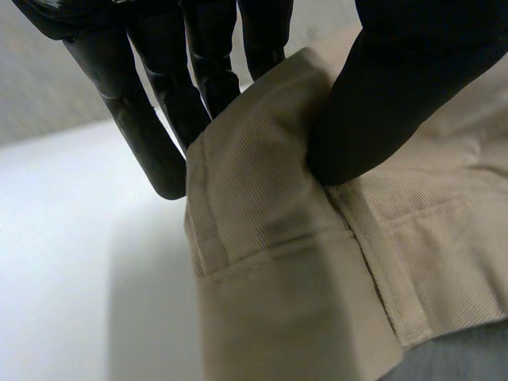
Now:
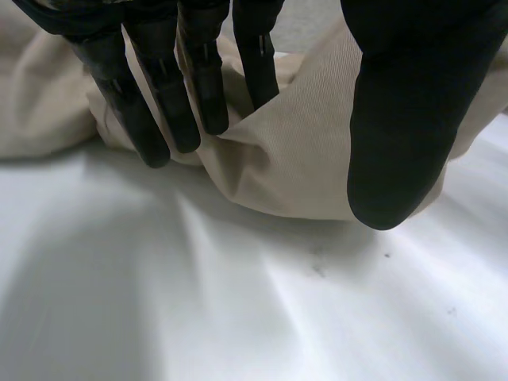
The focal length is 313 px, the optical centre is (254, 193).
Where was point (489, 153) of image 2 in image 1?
out of view
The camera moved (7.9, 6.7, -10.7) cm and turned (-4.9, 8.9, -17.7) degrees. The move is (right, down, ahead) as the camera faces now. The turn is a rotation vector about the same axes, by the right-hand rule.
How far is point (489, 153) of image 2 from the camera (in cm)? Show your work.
Match in image 1: out of view, so can't triangulate
Estimated depth ≈ 42.3 cm
